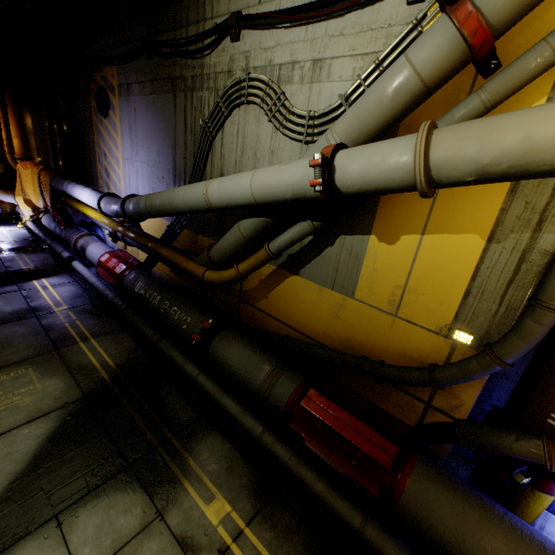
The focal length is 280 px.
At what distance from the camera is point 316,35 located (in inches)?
153

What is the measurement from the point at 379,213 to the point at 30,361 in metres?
6.24

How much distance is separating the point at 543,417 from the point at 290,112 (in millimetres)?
5060

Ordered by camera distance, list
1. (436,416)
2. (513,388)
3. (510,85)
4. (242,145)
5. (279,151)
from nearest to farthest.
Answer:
(510,85), (513,388), (436,416), (279,151), (242,145)

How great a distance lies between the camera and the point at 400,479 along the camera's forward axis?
3090 mm

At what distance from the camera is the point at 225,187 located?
393 centimetres

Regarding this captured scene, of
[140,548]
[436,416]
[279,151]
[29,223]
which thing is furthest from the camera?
[29,223]

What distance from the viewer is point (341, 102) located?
12.4 feet

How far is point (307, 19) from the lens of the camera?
387 cm

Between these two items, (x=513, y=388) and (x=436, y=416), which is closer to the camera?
(x=513, y=388)

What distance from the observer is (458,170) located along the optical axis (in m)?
2.19

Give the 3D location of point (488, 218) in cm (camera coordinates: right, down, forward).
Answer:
(233, -65, 307)

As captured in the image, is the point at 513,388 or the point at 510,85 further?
the point at 513,388

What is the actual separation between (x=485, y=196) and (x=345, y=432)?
3.20m

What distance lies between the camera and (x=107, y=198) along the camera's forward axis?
6.94 metres

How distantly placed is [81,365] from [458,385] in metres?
5.97

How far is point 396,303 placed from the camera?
391 cm

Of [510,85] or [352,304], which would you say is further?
[352,304]

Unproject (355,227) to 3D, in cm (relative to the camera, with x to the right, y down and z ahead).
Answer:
(114, -73, 408)

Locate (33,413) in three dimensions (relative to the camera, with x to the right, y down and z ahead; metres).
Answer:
(-3.48, 1.93, 3.96)

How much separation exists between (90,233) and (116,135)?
319 cm

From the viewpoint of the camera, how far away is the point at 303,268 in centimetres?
483

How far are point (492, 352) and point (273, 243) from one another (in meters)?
3.02
